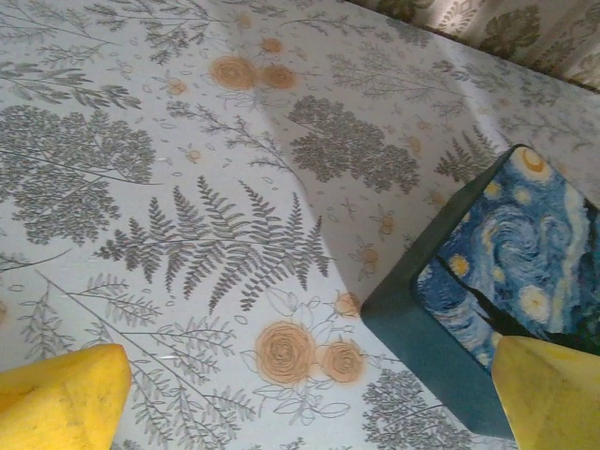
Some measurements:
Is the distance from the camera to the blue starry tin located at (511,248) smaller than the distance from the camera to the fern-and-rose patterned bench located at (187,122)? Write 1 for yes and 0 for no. 1
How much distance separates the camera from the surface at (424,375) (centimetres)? It's about 24.8 cm away.
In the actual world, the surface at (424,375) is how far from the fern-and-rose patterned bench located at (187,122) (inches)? It's about 10.1 in.
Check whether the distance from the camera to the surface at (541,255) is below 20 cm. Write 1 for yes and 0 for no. 0
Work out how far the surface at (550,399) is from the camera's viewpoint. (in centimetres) About 7.3 cm.
